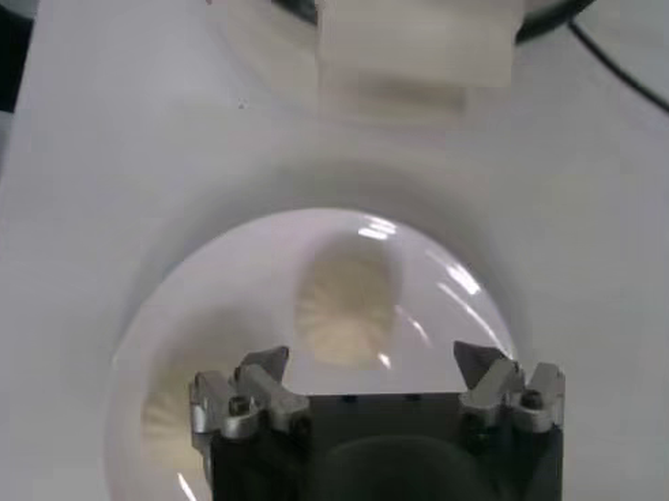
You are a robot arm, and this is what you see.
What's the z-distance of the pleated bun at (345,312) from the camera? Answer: About 0.328 m.
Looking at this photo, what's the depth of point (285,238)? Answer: About 0.343 m.
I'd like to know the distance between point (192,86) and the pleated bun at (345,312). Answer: About 0.218 m.
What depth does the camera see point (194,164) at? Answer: About 0.363 m.
